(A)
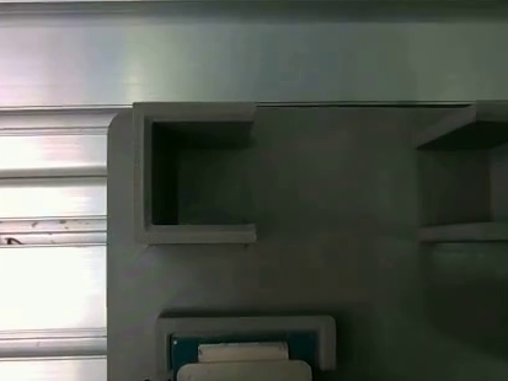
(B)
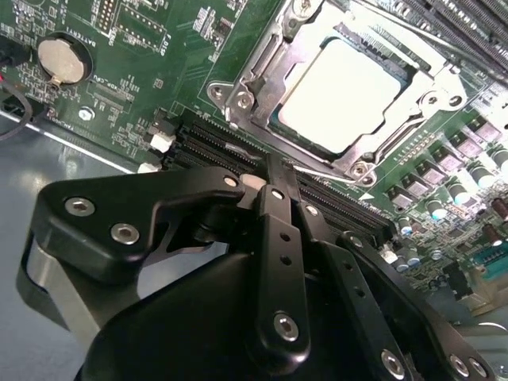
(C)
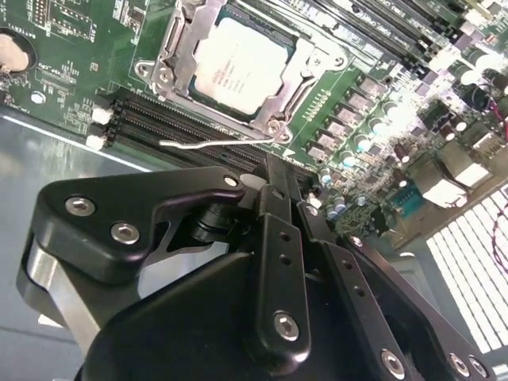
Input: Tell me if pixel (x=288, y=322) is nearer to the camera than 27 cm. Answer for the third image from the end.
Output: yes
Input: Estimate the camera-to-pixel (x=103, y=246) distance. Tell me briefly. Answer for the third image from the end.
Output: The camera is separated from pixel (x=103, y=246) by 16.8 cm.
